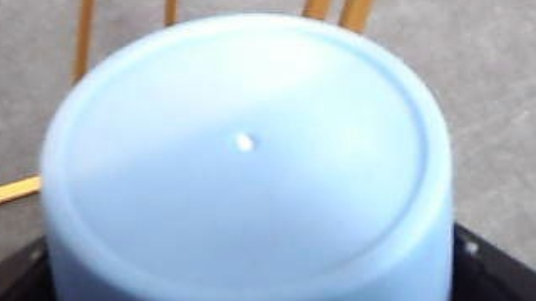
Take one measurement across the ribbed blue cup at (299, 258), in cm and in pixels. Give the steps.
Physical size ≈ 5.2 cm
Edge pixels: (51, 258), (449, 258)
Size in pixels = 449 - 51 = 398 px
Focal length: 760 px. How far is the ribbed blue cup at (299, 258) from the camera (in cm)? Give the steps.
Distance = focal length * physical size / size in pixels = 760 * 5.2 / 398 = 9.9 cm
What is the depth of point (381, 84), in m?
0.110
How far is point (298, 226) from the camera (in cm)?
9.3
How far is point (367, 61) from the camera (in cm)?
11.3
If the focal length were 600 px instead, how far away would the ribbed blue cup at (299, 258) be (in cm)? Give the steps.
Distance = focal length * physical size / size in pixels = 600 * 5.2 / 398 = 7.8 cm
